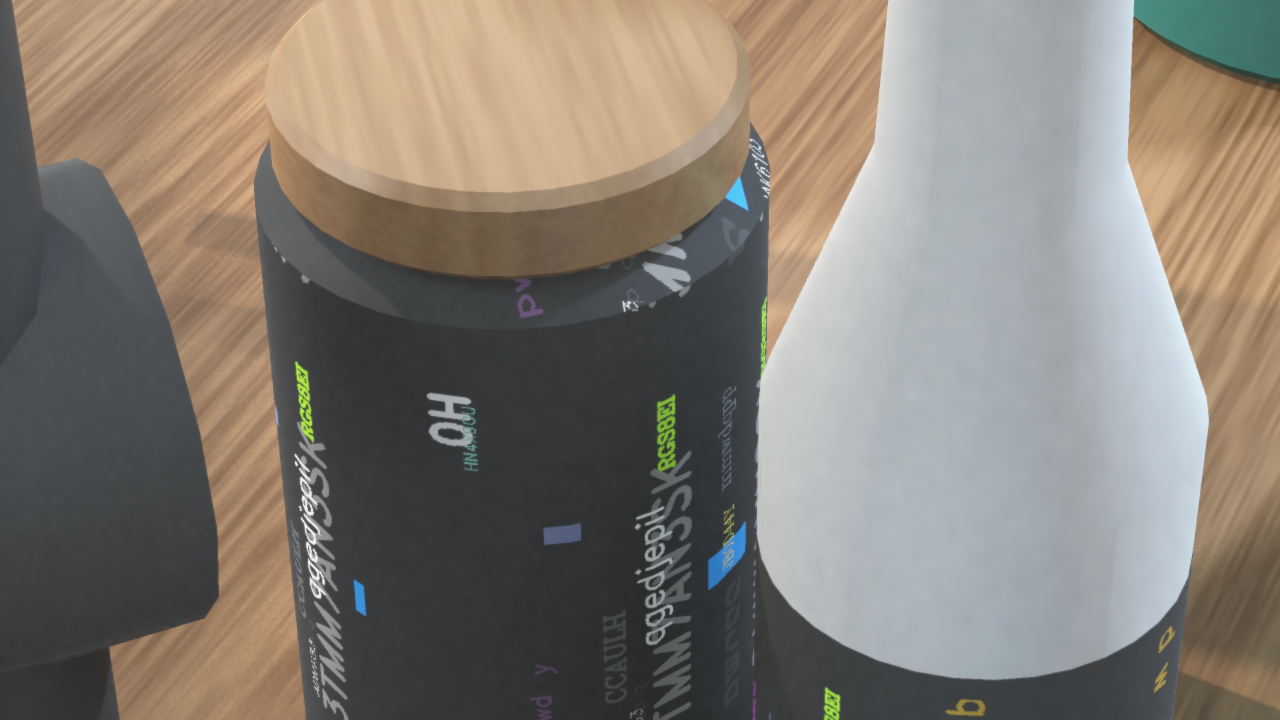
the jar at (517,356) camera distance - 18.2 in
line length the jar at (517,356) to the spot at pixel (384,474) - 1.3 in
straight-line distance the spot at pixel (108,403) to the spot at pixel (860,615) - 4.0 in
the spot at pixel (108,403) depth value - 15.8 in
